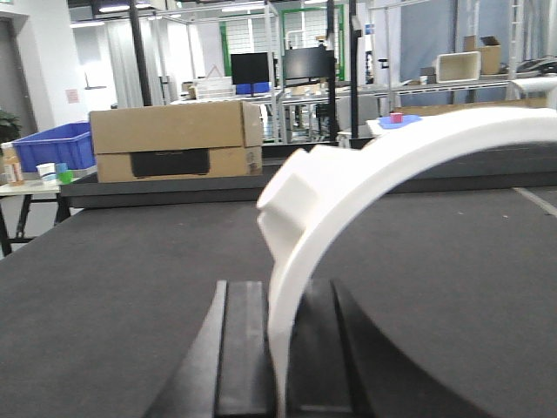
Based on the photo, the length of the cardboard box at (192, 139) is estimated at 1.6 ft.
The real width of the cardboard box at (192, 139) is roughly 0.7 ft.
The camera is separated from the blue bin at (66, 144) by 5.8 ft.
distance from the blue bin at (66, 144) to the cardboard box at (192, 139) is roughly 2.9 ft
